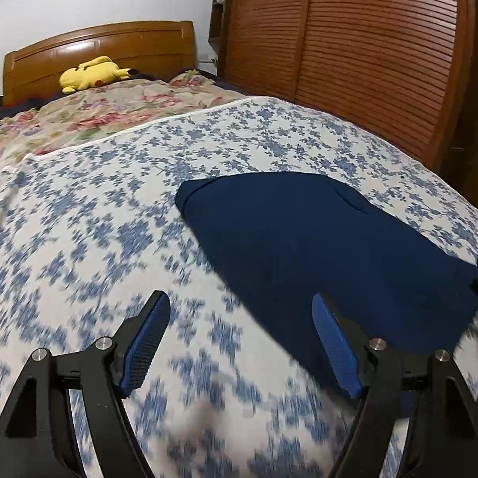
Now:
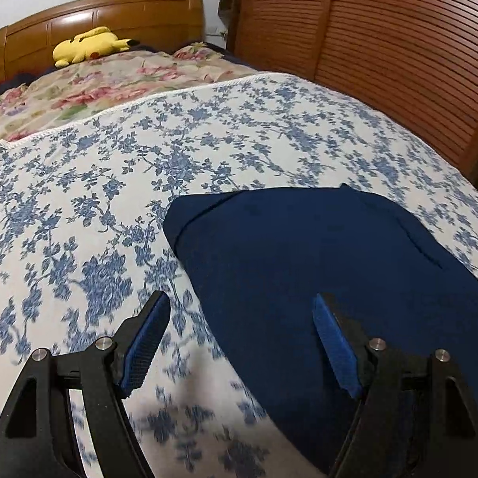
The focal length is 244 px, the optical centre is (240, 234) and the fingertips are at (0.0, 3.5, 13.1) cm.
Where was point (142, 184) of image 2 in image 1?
[156, 182]
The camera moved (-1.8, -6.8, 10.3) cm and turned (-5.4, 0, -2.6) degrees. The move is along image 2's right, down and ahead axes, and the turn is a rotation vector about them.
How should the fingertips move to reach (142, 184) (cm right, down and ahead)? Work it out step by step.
Match in image 1: (156, 182)
Lens distortion: small
Corrected for the turn = (156, 182) rotated by (5.4, 0, 2.6) degrees = (157, 153)
Disparity in y = 153 - 184 = -31 px
Pixels from centre = 153 - 234 = -81 px
Depth = (focal length * move down - pixels from centre * move ahead) / disparity = (244 * (-6.8) - (-81) * 10.3) / (-31) = (-1659.2 - (-834.3)) / (-31) = -824.9 / (-31) = 26.6 cm
Right of the camera ~ -11.5 cm
Down from the camera ~ -5.9 cm
Offset = (right, down, depth) - fingertips = (-11.5, -5.9, 26.6) - (0.0, 3.5, 13.1) = (-11.5, -9.4, 13.5) cm
Between the fingers? no
